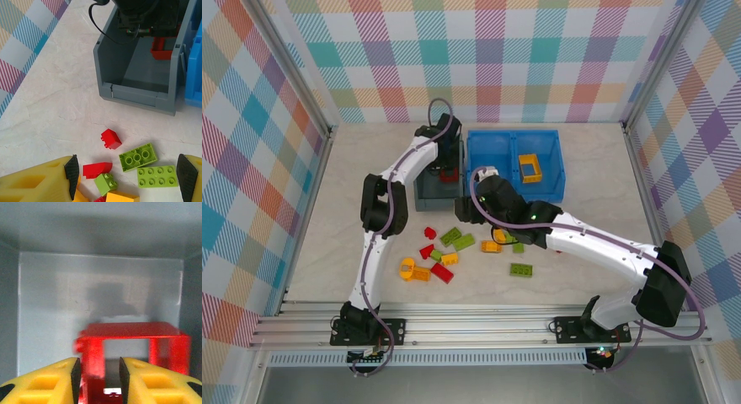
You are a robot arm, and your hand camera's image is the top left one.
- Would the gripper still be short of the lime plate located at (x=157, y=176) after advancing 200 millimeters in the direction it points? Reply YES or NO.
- NO.
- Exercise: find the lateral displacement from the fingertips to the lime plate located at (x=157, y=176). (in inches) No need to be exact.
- That's 2 inches to the right.
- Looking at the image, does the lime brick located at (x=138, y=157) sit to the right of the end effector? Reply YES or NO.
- YES.
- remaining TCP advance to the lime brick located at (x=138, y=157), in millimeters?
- I'd say 152 millimeters.
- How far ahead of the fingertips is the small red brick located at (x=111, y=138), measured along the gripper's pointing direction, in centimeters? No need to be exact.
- Around 18 centimeters to go.
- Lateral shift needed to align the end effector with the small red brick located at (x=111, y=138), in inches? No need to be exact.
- It's 1 inch to the left.
